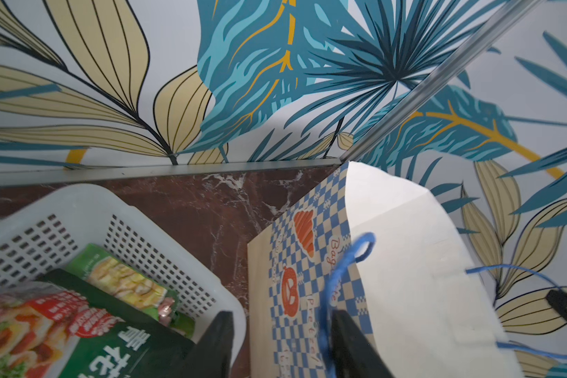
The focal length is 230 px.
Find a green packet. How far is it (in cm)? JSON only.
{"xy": [94, 265], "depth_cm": 30.2}
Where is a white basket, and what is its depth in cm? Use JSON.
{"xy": [80, 215], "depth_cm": 28.2}
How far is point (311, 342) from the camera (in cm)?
23.3
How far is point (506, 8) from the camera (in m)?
0.441
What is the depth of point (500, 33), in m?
0.462
